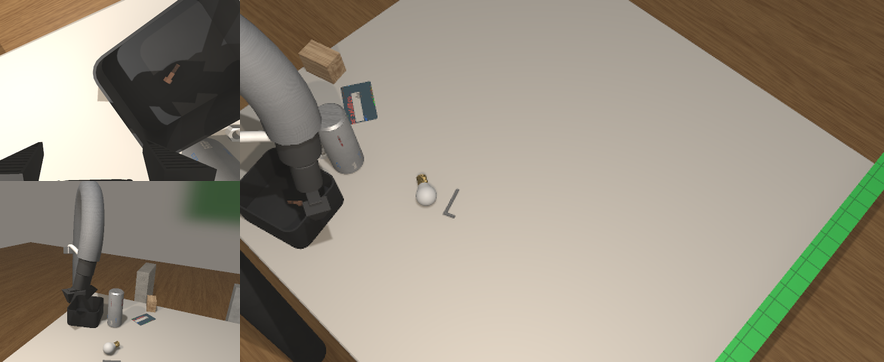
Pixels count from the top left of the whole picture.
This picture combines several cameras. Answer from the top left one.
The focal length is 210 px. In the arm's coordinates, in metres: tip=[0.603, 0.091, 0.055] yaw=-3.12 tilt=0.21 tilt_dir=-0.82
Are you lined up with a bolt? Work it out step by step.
Bolt: pixel (171, 75)
Spot straight below the gripper: (105, 103)
Gap right in the picture ~ 0.075 m
Gap up in the picture ~ 0.036 m
Picture right, in the arm's axes = (cos(yaw), sin(yaw)) = (cos(-3.12), sin(-3.12)) = (-1.000, -0.022)
Picture up, in the arm's axes = (-sin(yaw), cos(yaw)) = (0.022, -1.000)
Move = gap right * picture right + gap up * picture up = 0.075 * (-1.000, -0.022) + 0.036 * (0.022, -1.000) = (-0.074, -0.038) m
Target = tip + move = (0.603, 0.091) + (-0.074, -0.038) = (0.529, 0.053) m
Distance to move = sqrt((-0.074)**2 + (-0.038)**2) = 0.083 m
Lined up (within 0.02 m)? 0.083 >= 0.02, so no
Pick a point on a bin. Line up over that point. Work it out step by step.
Bin: pixel (202, 75)
Spot straight below the gripper: (105, 103)
Gap right in the picture ~ 0.109 m
Gap up in the picture ~ 0.036 m
Picture right, in the arm's axes = (cos(yaw), sin(yaw)) = (cos(-3.12), sin(-3.12)) = (-1.000, -0.022)
Picture up, in the arm's axes = (-sin(yaw), cos(yaw)) = (0.022, -1.000)
Move = gap right * picture right + gap up * picture up = 0.109 * (-1.000, -0.022) + 0.036 * (0.022, -1.000) = (-0.108, -0.038) m
Target = tip + move = (0.603, 0.091) + (-0.108, -0.038) = (0.495, 0.053) m
Distance to move = sqrt((-0.108)**2 + (-0.038)**2) = 0.114 m
Lined up before moving (within 0.02 m)? 0.114 >= 0.02, so no
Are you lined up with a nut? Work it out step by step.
Nut: pixel (238, 136)
Spot straight below the gripper: (105, 103)
Gap right in the picture ~ 0.152 m
Gap up in the picture ~ -0.034 m
Picture right, in the arm's axes = (cos(yaw), sin(yaw)) = (cos(-3.12), sin(-3.12)) = (-1.000, -0.022)
Picture up, in the arm's axes = (-sin(yaw), cos(yaw)) = (0.022, -1.000)
Move = gap right * picture right + gap up * picture up = 0.152 * (-1.000, -0.022) + (-0.034) * (0.022, -1.000) = (-0.153, 0.031) m
Target = tip + move = (0.603, 0.091) + (-0.153, 0.031) = (0.450, 0.122) m
Distance to move = sqrt((-0.153)**2 + 0.031**2) = 0.156 m
Lined up (within 0.02 m)? 0.156 >= 0.02, so no
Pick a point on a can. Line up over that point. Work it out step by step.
Can: pixel (228, 177)
Spot straight below the gripper: (105, 103)
Gap right in the picture ~ 0.109 m
Gap up in the picture ~ -0.038 m
Picture right, in the arm's axes = (cos(yaw), sin(yaw)) = (cos(-3.12), sin(-3.12)) = (-1.000, -0.022)
Picture up, in the arm's axes = (-sin(yaw), cos(yaw)) = (0.022, -1.000)
Move = gap right * picture right + gap up * picture up = 0.109 * (-1.000, -0.022) + (-0.038) * (0.022, -1.000) = (-0.110, 0.036) m
Target = tip + move = (0.603, 0.091) + (-0.110, 0.036) = (0.493, 0.127) m
Distance to move = sqrt((-0.110)**2 + 0.036**2) = 0.116 m
Lined up before moving (within 0.02 m)? 0.116 >= 0.02, so no
